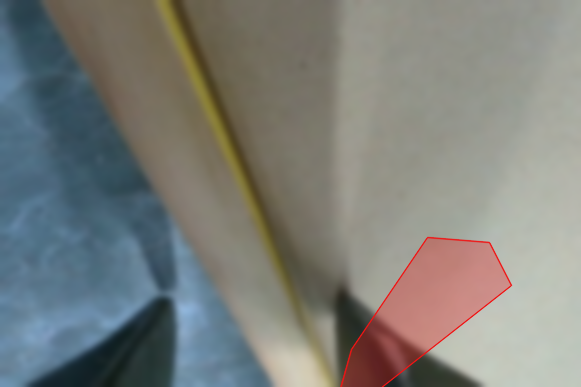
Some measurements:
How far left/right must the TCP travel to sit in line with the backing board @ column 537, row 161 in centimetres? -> 6.6 to the right
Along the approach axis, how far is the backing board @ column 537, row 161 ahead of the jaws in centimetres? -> 1.2
